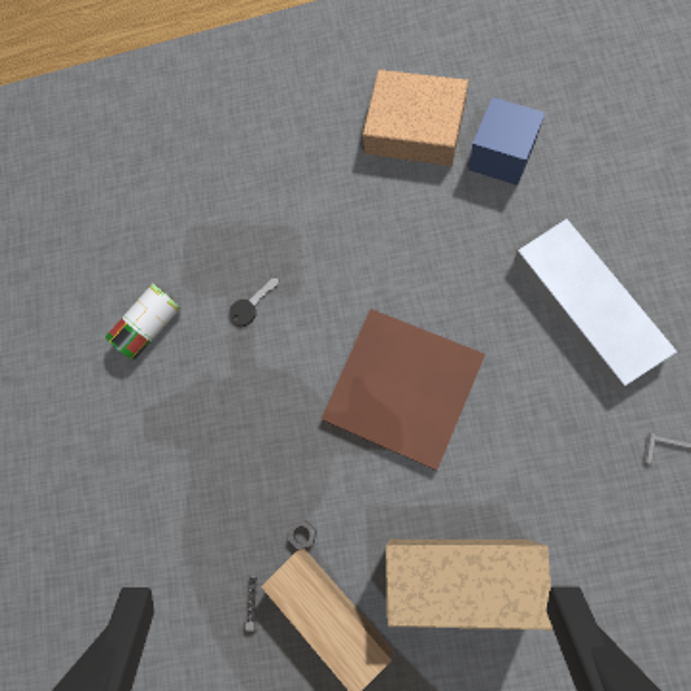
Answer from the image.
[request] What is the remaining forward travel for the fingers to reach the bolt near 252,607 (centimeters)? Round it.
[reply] 21 centimeters
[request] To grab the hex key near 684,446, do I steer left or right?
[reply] right
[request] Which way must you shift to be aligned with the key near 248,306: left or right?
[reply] left
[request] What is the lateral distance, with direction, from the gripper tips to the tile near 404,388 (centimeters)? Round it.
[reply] 5 centimeters to the right
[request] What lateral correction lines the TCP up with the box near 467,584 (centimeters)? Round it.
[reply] 7 centimeters to the right
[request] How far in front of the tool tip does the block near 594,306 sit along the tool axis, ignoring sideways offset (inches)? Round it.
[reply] 11 inches
